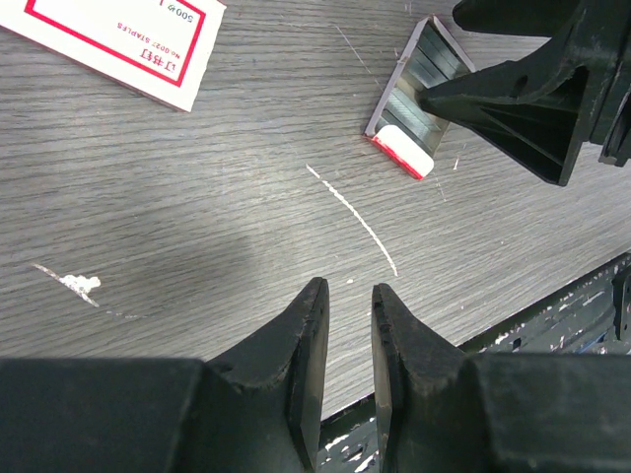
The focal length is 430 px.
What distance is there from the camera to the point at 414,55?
0.205 m

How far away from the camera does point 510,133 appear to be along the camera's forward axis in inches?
7.49

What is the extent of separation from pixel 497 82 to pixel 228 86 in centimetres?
10.3

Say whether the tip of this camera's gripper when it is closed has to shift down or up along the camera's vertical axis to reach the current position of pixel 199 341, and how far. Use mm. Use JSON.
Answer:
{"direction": "down", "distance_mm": 24}

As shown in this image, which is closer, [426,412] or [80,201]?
[426,412]

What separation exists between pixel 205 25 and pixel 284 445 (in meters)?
0.135

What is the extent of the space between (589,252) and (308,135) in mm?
291

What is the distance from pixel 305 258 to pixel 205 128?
70 millimetres

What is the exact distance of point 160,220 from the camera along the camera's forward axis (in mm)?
160

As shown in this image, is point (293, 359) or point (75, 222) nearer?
point (293, 359)

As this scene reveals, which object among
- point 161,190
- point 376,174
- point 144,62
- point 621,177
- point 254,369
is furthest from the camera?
point 621,177

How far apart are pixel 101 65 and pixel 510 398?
142 millimetres

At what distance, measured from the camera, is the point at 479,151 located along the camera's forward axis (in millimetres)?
246

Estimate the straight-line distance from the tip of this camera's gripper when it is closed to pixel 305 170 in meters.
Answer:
0.063

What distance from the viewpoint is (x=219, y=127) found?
0.165 m

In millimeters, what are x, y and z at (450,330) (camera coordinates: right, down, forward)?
(84, 59, 259)

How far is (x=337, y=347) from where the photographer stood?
214 mm

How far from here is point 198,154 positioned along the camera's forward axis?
0.536 feet

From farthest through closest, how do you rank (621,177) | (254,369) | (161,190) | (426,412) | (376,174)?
(621,177)
(376,174)
(161,190)
(254,369)
(426,412)

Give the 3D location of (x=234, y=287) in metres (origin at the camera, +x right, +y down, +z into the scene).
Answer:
(-0.033, 0.021, 0.179)

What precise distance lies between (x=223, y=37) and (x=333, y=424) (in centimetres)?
18.8

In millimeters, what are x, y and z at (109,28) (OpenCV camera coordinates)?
(-61, -62, 131)

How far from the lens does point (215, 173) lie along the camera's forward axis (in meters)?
0.168

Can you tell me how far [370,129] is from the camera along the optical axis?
199 mm

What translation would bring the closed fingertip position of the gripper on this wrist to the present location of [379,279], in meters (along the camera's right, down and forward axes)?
(0.022, 0.004, 0.072)

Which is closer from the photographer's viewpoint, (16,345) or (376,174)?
(16,345)

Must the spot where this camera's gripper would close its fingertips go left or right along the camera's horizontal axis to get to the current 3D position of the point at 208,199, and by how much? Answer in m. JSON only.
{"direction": "left", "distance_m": 0.052}
